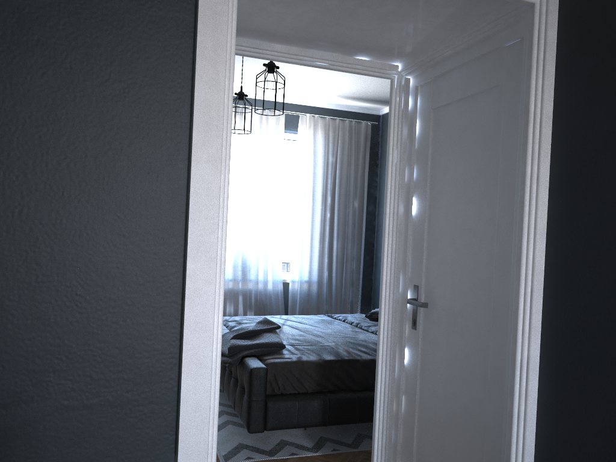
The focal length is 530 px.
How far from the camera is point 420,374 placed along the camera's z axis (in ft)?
8.05

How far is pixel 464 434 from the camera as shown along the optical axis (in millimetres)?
2132

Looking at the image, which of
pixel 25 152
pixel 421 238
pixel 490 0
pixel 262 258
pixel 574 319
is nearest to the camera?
pixel 25 152

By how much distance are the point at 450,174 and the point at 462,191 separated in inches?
4.7

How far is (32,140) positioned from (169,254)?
417mm

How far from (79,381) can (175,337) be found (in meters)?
0.25

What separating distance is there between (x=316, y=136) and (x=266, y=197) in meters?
0.95

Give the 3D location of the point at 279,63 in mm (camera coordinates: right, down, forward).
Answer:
(-273, -1684, 5101)

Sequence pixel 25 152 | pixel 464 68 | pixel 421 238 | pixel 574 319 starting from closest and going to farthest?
1. pixel 25 152
2. pixel 574 319
3. pixel 464 68
4. pixel 421 238

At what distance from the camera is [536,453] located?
173 cm

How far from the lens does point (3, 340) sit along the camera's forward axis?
1251 mm

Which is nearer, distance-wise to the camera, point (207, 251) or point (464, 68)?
point (207, 251)

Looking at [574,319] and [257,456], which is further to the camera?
[257,456]

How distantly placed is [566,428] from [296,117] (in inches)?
210

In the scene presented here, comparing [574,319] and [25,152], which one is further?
[574,319]

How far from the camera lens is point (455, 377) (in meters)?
2.20

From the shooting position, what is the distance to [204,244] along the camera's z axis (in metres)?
1.36

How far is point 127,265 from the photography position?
1.34 m

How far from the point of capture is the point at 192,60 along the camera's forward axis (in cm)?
138

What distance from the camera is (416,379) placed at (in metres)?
2.47

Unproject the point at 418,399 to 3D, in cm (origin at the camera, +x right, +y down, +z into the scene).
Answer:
(51, 74, 246)

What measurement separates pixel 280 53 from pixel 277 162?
373cm

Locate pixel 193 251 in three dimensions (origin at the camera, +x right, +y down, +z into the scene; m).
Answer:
(-0.29, 0.03, 1.35)
